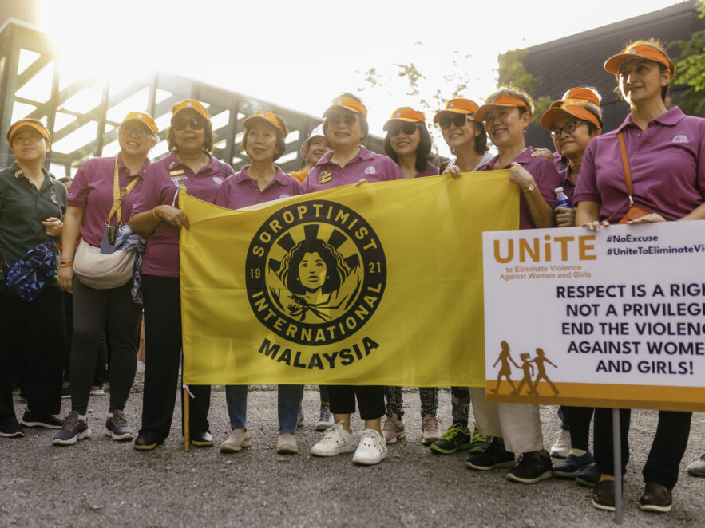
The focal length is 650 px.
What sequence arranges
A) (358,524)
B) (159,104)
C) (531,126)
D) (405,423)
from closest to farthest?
(358,524)
(405,423)
(159,104)
(531,126)

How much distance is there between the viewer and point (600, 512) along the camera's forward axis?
3042mm

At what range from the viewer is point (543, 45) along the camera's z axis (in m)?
27.2

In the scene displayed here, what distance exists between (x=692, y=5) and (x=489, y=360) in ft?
81.7

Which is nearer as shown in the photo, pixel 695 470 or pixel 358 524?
pixel 358 524

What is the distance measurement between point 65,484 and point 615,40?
87.7ft

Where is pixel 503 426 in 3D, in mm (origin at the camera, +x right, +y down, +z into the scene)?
(818, 882, 3562)

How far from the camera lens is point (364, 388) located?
395 cm

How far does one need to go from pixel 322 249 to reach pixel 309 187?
52cm

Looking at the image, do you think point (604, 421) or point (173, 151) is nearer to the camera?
point (604, 421)

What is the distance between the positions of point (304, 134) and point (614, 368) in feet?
51.1

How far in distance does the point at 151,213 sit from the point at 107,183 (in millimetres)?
612

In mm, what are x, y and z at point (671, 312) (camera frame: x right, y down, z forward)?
(1402, 212, 2910)

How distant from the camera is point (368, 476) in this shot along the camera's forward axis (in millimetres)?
3556

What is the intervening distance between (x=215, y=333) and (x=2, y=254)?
5.79ft

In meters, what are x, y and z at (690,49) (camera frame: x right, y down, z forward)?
(9.68, -6.15, 19.06)

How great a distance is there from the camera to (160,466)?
3705mm

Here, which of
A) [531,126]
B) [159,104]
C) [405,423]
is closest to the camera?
[405,423]

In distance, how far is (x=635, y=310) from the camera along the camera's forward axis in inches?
117

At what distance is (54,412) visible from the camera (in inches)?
186

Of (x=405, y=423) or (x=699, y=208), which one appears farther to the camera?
(x=405, y=423)

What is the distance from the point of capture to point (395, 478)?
3514 millimetres

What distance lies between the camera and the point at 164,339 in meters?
4.14
